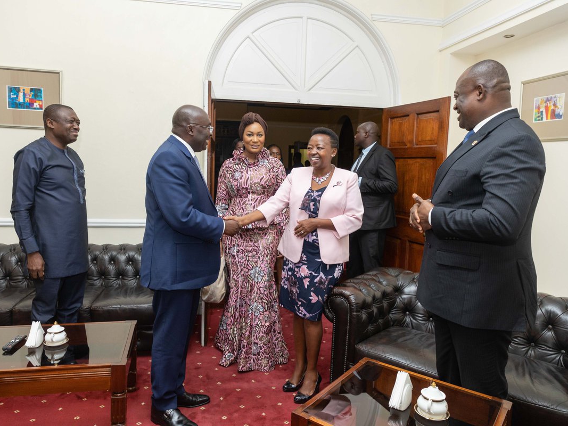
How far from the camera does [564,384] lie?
219cm

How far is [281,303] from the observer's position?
9.38 feet

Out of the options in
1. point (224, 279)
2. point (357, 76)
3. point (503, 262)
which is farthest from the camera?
point (357, 76)

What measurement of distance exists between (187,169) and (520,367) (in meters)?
2.07

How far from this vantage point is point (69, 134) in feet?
9.31

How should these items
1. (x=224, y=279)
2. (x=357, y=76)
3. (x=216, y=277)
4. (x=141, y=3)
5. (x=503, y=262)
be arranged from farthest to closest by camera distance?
1. (x=357, y=76)
2. (x=141, y=3)
3. (x=224, y=279)
4. (x=216, y=277)
5. (x=503, y=262)

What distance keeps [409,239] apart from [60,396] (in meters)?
3.43

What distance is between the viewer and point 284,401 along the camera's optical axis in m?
2.69

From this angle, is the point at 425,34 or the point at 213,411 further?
the point at 425,34

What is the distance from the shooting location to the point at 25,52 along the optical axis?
3977 mm

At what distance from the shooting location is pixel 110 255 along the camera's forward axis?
12.4 feet

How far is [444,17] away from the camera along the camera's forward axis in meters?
4.92

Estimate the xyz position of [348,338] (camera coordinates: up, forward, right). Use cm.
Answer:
(-78, 268, 40)

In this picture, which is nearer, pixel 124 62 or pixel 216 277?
pixel 216 277

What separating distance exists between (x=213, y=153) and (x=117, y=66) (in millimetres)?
1257

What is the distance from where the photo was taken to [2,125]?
13.0ft

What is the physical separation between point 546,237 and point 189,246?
3.34m

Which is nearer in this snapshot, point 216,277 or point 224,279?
point 216,277

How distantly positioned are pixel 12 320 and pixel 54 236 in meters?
0.90

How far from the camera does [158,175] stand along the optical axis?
2114 mm

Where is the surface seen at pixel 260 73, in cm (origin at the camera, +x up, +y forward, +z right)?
(151, 464, -26)

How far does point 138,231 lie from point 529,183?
146 inches

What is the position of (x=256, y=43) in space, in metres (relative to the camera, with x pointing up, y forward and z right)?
(1.81, 4.57, -0.29)
